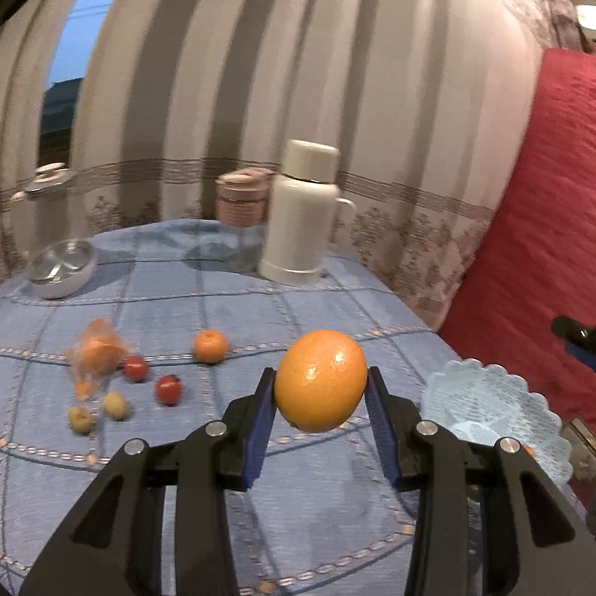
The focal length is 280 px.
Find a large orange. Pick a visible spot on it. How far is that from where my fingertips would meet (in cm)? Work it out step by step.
Where the fingertips would meet: pixel (319, 376), depth ≈ 13.1 cm
Large orange: pixel (322, 371), depth ≈ 10.3 cm
Ahead = object depth - fingertip depth = 10.3 - 13.1 = -2.8 cm
Right of the fingertips ≈ 0.1 cm
Down from the fingertips ≈ -0.9 cm
Distance = √(ahead² + right² + down²) = √((-2.8)² + 0.1² + (-0.9)²) = 2.9 cm
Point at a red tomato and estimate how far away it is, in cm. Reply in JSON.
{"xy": [167, 385], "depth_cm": 24.0}
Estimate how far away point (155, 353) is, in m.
0.295
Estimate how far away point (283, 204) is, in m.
0.436
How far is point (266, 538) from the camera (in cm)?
16.0
